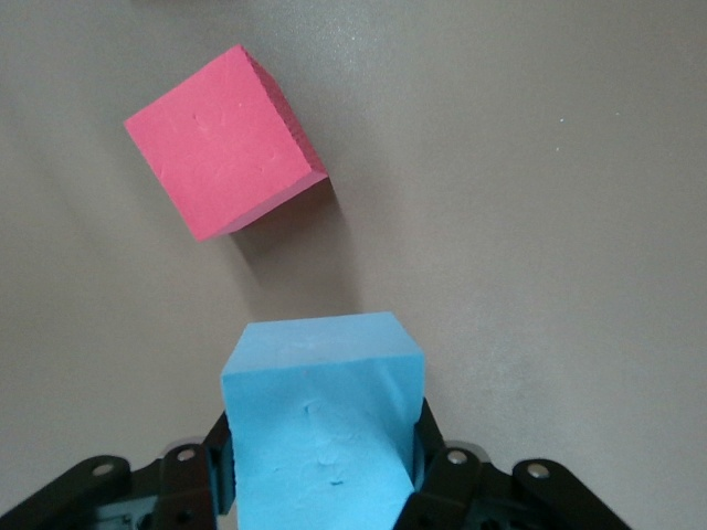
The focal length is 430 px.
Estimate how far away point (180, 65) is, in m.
0.234
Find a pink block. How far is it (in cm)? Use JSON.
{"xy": [222, 140], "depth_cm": 18.3}
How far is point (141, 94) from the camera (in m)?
0.238
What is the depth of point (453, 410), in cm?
26.4
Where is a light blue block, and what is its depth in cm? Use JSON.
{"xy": [323, 392], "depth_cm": 12.5}
